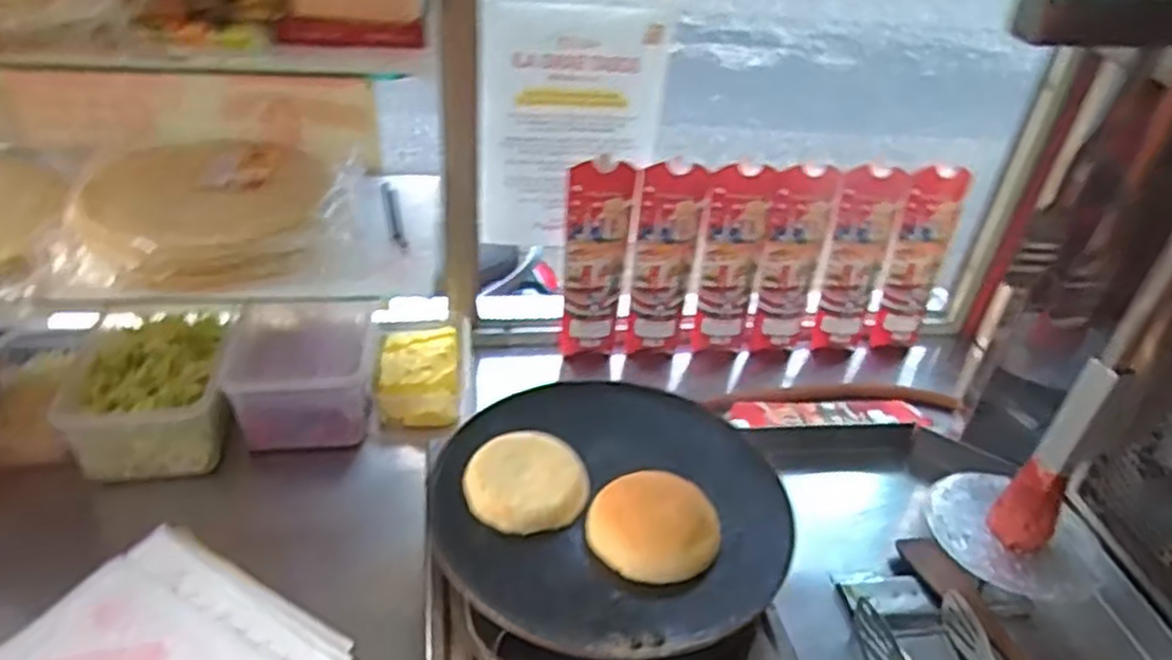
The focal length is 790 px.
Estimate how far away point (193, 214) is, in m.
0.738
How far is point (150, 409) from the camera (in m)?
0.824
